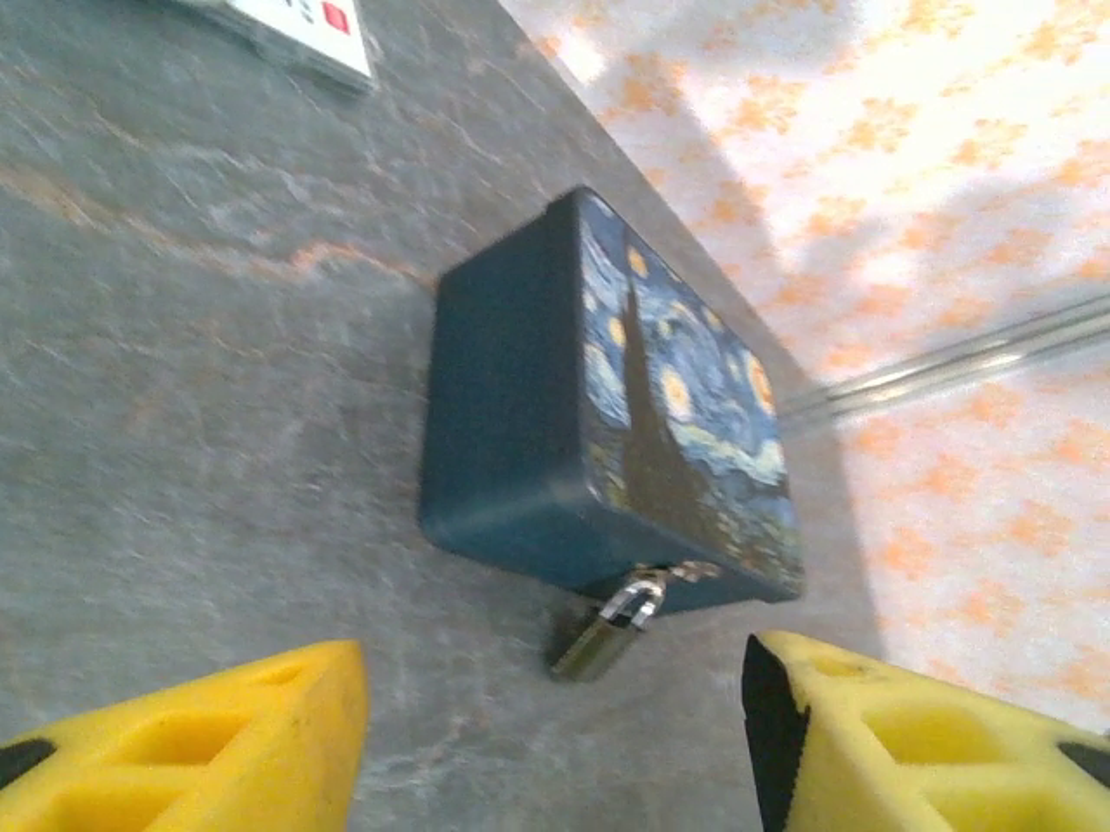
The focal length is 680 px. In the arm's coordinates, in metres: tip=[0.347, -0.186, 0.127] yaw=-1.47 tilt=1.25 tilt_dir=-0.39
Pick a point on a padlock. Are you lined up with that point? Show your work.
Padlock: pixel (611, 633)
Where the gripper would land, going straight down: (141, 728)
Offset right in the picture ≈ 0.149 m
Offset up in the picture ≈ 0.045 m
Picture right, in the arm's axes = (cos(yaw), sin(yaw)) = (cos(-1.47), sin(-1.47)) = (0.101, -0.995)
Picture up, in the arm's axes = (-sin(yaw), cos(yaw)) = (0.995, 0.101)
Move = offset right · picture right + offset up · picture up = 0.149 · (0.101, -0.995) + 0.045 · (0.995, 0.101) = (0.060, -0.144) m
Goal = tip + move = (0.347, -0.186) + (0.060, -0.144) = (0.407, -0.330) m
Distance to move = √(0.060² + (-0.144)²) = 0.156 m
Lined up (within 0.02 m)? 0.156 ≥ 0.02, so no
